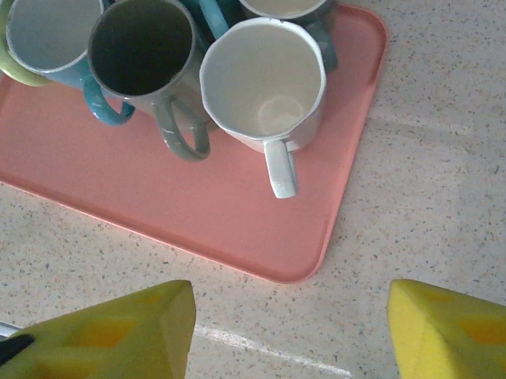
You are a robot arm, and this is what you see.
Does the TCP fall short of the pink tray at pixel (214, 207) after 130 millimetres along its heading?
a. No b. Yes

b

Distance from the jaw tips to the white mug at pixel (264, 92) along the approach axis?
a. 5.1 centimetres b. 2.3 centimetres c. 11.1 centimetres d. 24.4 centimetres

d

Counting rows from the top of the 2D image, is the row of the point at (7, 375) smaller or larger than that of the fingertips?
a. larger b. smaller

a

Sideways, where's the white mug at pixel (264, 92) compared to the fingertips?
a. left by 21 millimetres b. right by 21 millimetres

a

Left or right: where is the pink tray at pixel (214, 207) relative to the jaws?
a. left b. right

a

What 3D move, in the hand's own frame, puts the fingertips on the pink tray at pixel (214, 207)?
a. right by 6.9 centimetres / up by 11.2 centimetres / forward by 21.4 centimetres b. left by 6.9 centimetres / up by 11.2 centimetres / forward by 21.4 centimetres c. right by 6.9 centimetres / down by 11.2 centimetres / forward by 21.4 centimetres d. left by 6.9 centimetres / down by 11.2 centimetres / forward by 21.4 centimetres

d

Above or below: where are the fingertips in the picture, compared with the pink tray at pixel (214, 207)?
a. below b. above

a

